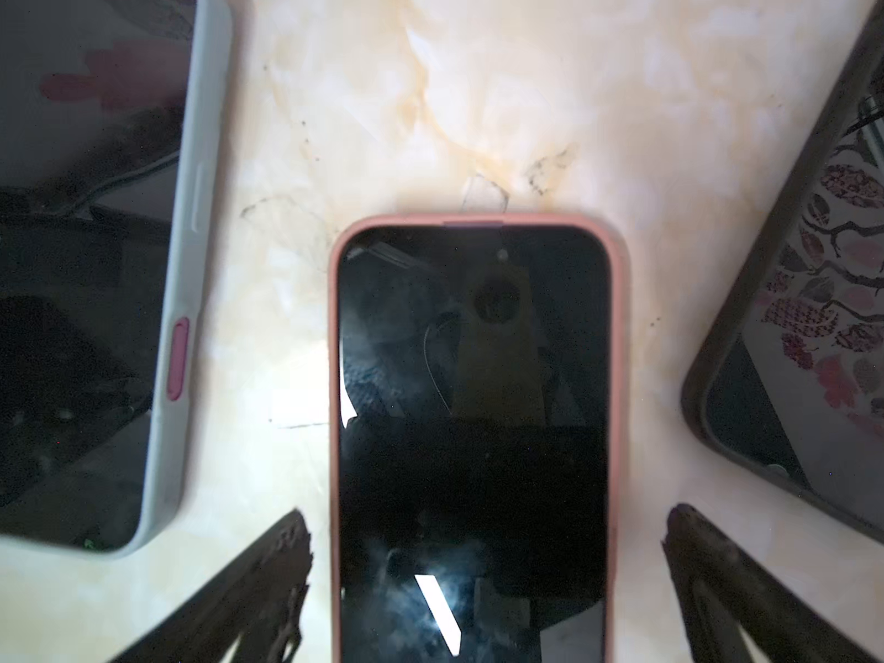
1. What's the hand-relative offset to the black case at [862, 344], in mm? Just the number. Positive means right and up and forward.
(97, 39, 19)
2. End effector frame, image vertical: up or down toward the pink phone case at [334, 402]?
up
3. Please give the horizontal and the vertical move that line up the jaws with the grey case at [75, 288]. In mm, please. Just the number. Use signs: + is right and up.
(-106, 50)
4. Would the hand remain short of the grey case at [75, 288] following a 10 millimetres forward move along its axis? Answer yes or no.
Yes.
